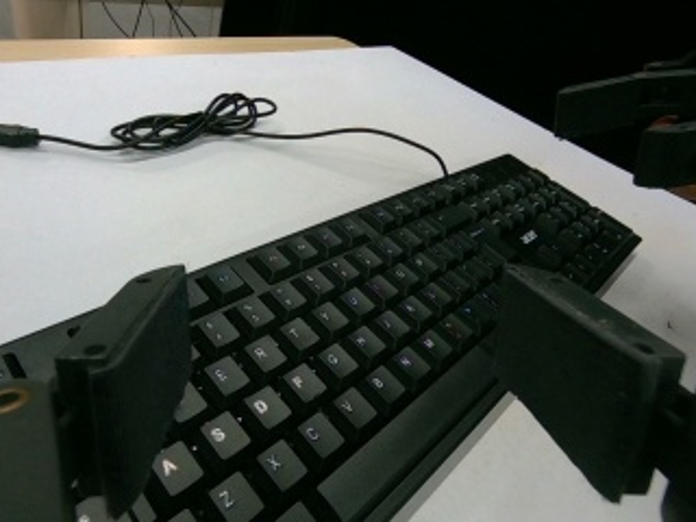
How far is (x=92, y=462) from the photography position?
0.067 m

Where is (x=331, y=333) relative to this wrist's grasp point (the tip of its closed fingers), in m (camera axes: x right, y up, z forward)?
(-0.007, -0.024, 0.090)

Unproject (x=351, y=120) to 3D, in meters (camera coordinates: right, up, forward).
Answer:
(0.002, 0.130, 0.438)

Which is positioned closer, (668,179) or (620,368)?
(620,368)

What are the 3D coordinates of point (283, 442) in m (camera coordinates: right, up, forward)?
(-0.022, -0.063, 0.161)

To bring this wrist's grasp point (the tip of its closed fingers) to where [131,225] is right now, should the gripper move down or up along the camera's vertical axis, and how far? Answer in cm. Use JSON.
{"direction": "up", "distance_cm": 2.7}

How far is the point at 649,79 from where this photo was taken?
0.806 feet

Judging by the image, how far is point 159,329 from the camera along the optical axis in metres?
0.084

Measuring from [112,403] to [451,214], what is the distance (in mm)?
274

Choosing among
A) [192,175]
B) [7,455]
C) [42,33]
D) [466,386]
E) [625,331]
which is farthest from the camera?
[42,33]

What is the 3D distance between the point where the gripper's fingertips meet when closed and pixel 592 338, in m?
0.054

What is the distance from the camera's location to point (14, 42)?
40.5 cm

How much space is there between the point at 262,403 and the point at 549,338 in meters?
0.113

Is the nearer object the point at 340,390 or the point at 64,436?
the point at 64,436

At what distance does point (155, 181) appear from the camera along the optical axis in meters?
0.282

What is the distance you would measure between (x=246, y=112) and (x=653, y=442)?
1.209 ft

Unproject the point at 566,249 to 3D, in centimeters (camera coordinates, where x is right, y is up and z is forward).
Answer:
(14.7, 0.8, 33.2)

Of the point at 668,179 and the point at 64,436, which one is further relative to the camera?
the point at 668,179

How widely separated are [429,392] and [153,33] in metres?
1.836

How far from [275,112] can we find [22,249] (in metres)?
0.219

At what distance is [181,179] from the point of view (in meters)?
0.293

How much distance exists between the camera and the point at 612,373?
7.3 cm

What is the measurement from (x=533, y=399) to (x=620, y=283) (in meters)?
0.309

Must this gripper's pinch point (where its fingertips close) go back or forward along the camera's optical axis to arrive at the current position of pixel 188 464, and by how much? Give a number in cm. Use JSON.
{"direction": "forward", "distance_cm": 3.1}

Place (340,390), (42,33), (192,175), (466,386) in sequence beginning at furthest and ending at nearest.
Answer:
(42,33)
(192,175)
(466,386)
(340,390)

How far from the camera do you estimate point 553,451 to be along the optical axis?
0.726ft

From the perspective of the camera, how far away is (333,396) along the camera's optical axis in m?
0.188
